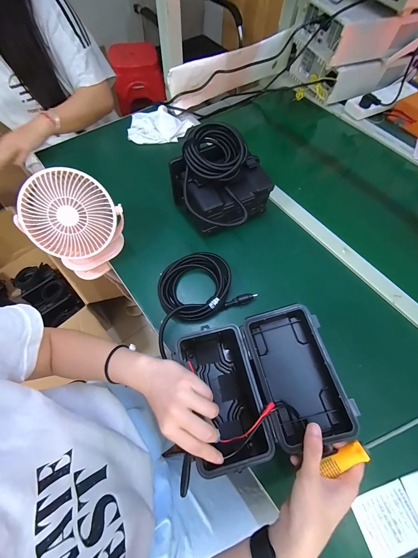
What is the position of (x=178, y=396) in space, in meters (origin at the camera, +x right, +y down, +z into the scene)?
(-0.037, 0.144, 0.290)

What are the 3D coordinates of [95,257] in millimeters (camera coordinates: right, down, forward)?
(-231, -43, 482)

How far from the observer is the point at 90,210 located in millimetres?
412

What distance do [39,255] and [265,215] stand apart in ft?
4.30

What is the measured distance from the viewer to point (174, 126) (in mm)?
655

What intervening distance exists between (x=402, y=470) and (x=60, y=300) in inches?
47.50

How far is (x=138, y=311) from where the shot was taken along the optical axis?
1152mm

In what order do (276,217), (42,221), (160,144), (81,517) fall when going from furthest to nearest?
1. (160,144)
2. (276,217)
3. (42,221)
4. (81,517)

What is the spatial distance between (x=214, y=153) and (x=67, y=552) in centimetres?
60.0

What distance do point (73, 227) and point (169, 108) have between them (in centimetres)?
50.8

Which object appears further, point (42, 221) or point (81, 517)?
point (42, 221)

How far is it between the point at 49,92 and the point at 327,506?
3.905ft

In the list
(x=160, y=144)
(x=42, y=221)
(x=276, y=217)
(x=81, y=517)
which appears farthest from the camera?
(x=160, y=144)

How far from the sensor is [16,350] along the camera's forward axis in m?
0.30

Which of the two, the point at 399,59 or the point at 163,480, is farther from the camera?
the point at 399,59

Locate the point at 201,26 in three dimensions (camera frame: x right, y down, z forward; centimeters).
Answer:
(-4.8, -167.3, 156.7)

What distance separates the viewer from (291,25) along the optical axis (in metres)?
0.72

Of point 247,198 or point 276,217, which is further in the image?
point 276,217

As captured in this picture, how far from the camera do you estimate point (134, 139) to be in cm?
64.8

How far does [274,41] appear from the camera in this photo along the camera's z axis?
72.7 cm

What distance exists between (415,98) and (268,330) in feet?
2.86

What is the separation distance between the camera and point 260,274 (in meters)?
0.55

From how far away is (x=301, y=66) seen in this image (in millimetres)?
798
